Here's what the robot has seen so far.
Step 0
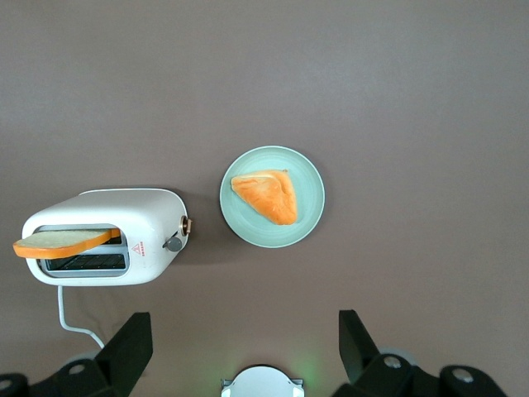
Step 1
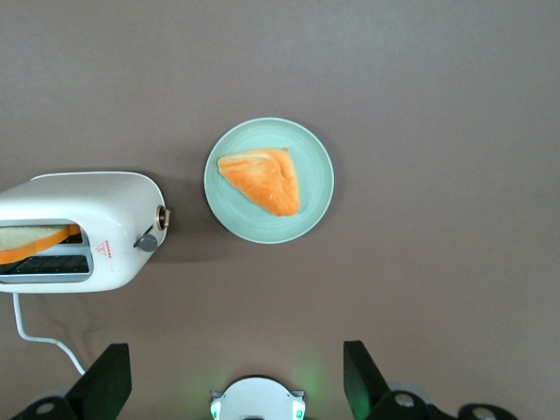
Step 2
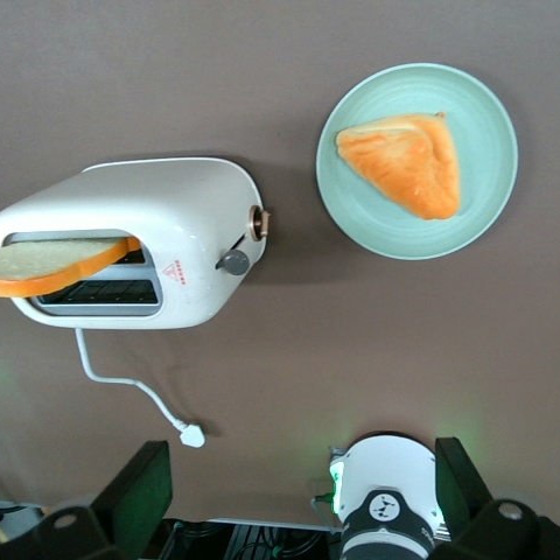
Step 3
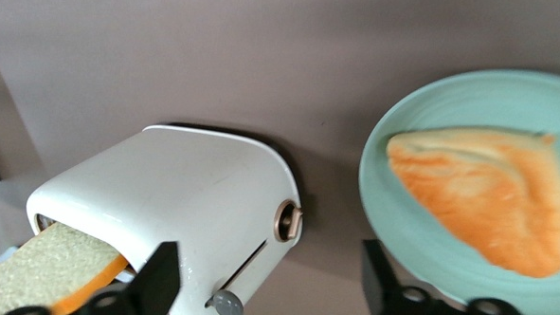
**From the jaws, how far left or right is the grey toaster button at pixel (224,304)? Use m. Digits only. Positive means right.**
-0.041

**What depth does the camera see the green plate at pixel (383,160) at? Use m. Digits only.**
0.303

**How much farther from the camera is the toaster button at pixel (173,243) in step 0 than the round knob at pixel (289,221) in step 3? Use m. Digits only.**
0.165

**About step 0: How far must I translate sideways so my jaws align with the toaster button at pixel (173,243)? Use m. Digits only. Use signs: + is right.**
-0.142

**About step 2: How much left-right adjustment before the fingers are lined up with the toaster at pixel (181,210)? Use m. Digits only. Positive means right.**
-0.121

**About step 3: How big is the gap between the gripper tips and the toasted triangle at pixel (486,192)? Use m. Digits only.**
0.151

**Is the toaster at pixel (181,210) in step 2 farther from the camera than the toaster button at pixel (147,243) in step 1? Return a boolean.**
False

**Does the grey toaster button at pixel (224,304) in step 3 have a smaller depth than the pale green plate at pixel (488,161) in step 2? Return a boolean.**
True

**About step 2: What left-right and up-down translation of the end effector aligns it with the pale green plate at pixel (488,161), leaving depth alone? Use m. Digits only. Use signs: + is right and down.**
[0.162, -0.134]

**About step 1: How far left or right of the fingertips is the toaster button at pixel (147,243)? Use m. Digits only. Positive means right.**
-0.140

